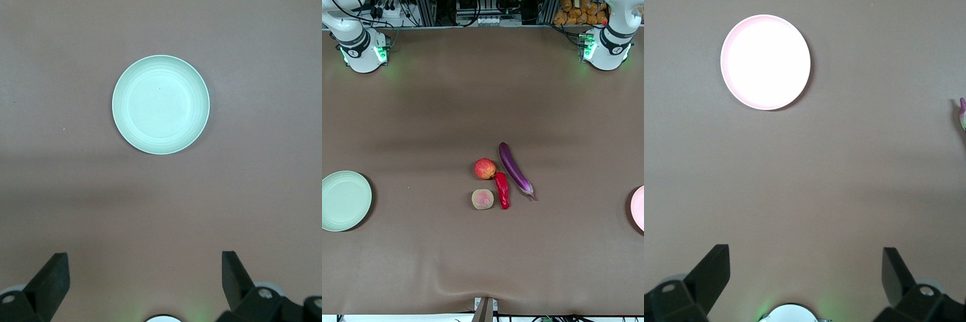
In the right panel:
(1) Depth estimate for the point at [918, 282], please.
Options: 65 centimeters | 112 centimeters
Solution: 65 centimeters
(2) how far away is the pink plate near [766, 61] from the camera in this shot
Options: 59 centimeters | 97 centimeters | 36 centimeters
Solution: 59 centimeters
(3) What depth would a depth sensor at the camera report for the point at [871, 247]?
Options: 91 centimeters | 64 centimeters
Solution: 64 centimeters
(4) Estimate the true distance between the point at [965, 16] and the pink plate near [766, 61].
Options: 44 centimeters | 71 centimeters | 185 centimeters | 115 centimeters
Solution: 44 centimeters
